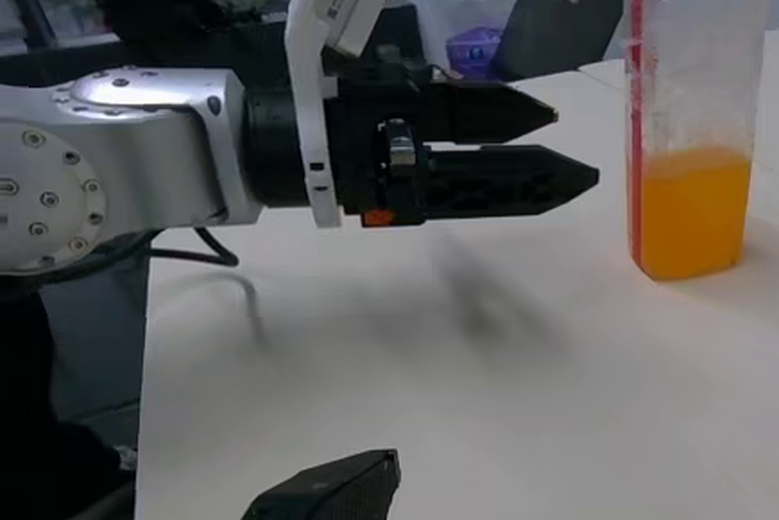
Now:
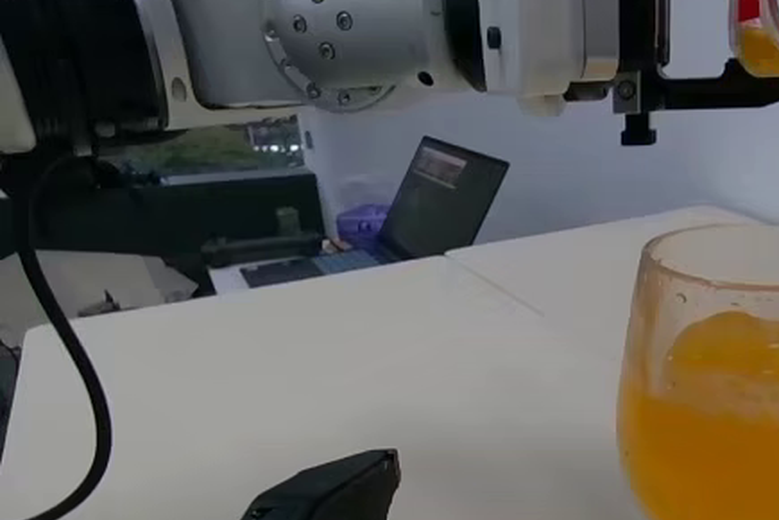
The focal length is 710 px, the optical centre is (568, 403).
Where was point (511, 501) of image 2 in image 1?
[688, 331]
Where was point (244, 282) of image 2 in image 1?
hidden
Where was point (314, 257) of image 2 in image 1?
hidden
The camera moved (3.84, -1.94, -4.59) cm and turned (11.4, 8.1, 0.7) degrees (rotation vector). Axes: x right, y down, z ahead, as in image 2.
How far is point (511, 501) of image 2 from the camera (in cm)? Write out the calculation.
Same point in image 1: (688, 331)
Lens distortion: small
Without the rotation = (688, 331) rotated by (-11.4, -8.1, -0.7) degrees = (586, 472)
Parallax in x = 586 − 511 = 75 px
Pixels from centre = 586 − 568 = 18 px
Depth = (focal length × move right − pixels from centre × move ahead) / parallax = (710 × 3.84 − 18 × (-4.59)) / 75 = (2726.4 − (-82.62)) / 75 = 2809.02 / 75 = 37.5 cm
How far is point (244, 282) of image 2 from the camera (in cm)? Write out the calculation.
Same point in image 1: hidden, so can't triangulate
Estimated depth ≈ 102.6 cm
